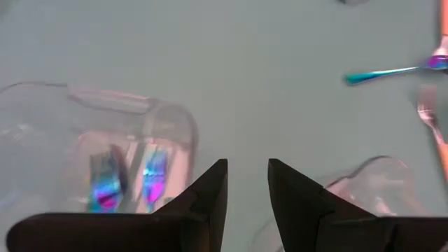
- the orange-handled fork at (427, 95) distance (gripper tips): 16.0 inches
